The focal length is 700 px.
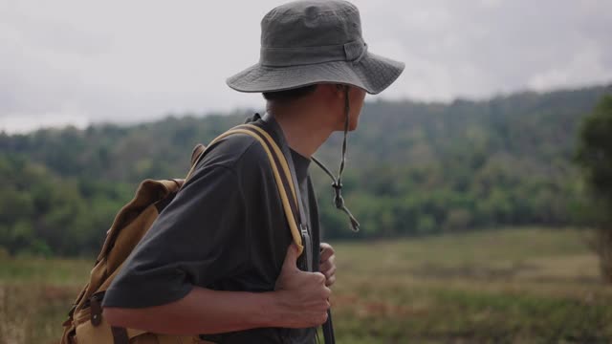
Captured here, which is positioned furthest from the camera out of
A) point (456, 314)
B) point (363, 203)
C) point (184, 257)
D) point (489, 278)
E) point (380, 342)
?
point (363, 203)

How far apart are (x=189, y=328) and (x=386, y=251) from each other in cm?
5422

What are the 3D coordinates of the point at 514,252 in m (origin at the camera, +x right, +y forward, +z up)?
(15.35, 51.44, -5.94)

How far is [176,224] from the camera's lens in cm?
145

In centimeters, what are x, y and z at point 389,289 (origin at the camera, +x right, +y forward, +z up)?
(184, 1541, -258)

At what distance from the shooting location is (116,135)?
64750mm

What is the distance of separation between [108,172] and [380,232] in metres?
27.2

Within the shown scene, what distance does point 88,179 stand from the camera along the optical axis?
3872 centimetres

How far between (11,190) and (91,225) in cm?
1023

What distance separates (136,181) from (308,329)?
5093 centimetres

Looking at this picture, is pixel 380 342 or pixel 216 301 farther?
pixel 380 342

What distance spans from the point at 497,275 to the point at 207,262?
3674cm

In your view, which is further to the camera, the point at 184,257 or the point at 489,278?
the point at 489,278

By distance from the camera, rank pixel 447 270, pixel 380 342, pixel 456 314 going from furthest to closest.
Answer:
1. pixel 447 270
2. pixel 456 314
3. pixel 380 342

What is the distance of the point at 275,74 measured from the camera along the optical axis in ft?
5.70

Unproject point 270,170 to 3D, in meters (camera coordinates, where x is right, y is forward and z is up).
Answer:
(-0.08, 1.59, 0.00)

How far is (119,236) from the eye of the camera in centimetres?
169

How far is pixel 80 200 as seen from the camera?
2684 cm

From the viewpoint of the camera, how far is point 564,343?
9.45 meters

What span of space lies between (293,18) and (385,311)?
10.8 meters

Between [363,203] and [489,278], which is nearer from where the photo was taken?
[489,278]

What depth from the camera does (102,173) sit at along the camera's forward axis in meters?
50.6

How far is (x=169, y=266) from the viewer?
1.43 m
